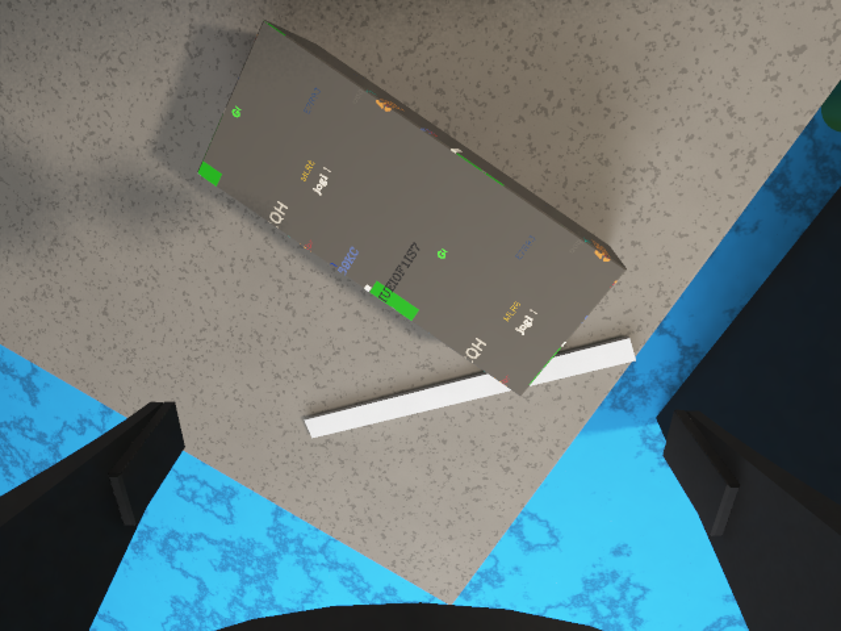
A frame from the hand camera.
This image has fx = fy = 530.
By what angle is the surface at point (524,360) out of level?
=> 0 degrees
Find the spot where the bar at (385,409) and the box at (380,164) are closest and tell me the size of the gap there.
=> 0.7 cm
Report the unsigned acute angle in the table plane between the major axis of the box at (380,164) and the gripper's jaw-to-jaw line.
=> 32 degrees
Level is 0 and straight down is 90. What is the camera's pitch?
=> 69 degrees
